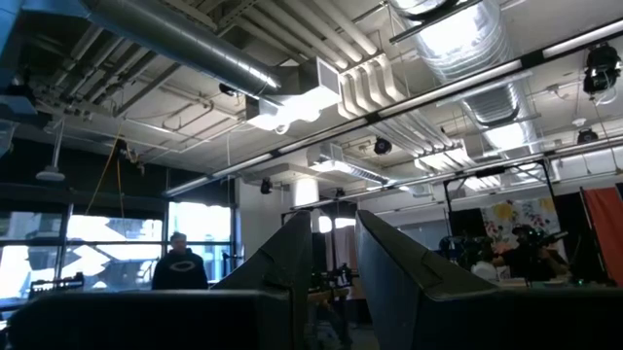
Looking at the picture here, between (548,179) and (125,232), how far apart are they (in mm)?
4976

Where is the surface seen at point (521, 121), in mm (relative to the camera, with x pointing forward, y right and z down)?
(2729, 1839, -466)

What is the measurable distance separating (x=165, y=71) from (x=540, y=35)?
284.4cm

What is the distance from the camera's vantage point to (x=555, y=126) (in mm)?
3395

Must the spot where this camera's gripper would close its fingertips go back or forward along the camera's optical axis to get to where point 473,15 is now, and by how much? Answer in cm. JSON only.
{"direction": "forward", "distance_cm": 163.3}

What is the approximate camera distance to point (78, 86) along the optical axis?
2.57 m

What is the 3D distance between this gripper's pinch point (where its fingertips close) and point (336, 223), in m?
4.28

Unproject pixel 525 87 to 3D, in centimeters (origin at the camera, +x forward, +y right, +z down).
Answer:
(279.0, 191.7, -77.2)

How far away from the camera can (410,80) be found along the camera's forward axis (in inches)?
106.74

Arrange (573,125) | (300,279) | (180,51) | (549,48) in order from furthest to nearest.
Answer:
1. (573,125)
2. (549,48)
3. (180,51)
4. (300,279)

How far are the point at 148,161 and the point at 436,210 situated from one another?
3.96 metres

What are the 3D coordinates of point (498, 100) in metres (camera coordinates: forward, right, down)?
(2.481, 1.493, -0.585)

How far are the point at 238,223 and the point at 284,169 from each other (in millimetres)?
1032

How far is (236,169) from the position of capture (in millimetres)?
3612

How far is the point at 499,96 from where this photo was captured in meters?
2.43

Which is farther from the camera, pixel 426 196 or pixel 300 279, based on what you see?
pixel 426 196

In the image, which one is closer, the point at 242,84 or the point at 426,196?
the point at 242,84

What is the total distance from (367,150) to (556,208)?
6.766ft

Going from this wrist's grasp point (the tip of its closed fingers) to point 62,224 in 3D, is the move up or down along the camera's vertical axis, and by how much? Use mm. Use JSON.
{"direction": "down", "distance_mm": 545}

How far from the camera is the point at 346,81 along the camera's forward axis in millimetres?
2622

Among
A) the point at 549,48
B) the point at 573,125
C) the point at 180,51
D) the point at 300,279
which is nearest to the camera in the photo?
the point at 300,279

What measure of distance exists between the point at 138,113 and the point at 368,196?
10.721 feet

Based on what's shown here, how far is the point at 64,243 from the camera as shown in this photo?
3494mm

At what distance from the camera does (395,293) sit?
0.07 metres

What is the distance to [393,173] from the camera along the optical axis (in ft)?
14.49

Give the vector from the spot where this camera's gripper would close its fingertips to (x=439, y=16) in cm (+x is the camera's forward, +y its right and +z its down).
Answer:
(156.0, 67.7, -86.4)

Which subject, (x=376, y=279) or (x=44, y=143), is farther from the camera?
(x=44, y=143)
